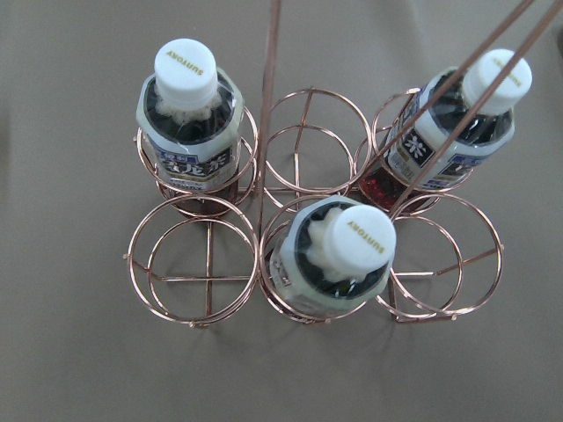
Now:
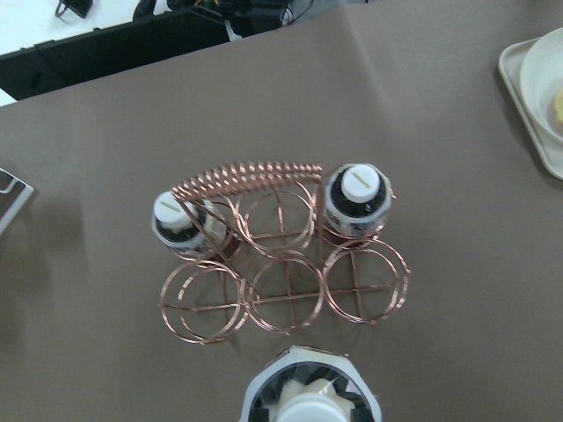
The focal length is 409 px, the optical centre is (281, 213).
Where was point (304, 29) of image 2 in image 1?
out of view
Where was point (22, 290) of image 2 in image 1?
out of view
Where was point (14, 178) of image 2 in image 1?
out of view
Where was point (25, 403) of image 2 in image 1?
out of view
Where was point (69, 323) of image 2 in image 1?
out of view
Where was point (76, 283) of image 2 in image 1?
out of view
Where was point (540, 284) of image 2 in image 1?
out of view
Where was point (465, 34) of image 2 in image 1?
out of view
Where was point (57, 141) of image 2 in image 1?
out of view
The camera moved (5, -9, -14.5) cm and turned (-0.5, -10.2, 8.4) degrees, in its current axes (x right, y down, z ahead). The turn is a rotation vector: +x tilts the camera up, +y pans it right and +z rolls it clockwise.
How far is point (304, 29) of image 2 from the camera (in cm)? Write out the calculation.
Same point in image 1: out of view, so can't triangulate
Depth ≈ 65.8 cm
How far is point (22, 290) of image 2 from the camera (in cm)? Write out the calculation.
Same point in image 1: out of view, so can't triangulate
Depth ≈ 59.2 cm
